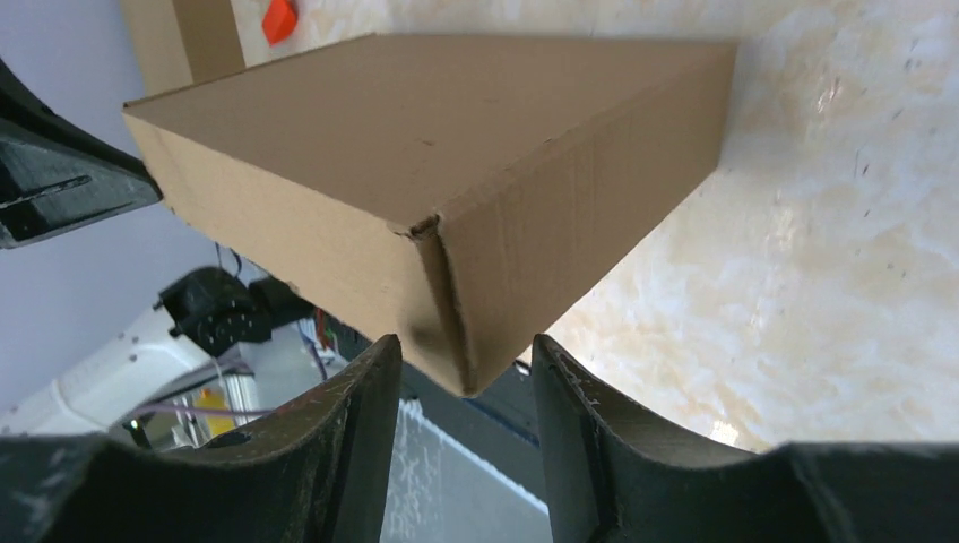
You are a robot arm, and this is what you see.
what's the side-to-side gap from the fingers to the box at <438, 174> I'd say 0.7 cm left.
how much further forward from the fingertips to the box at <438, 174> 2.8 cm forward.
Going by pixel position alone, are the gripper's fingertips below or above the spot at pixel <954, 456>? In the photo, the gripper's fingertips are above the spot at pixel <954, 456>.
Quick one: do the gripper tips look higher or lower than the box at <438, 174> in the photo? In the photo, the gripper tips appear lower than the box at <438, 174>.
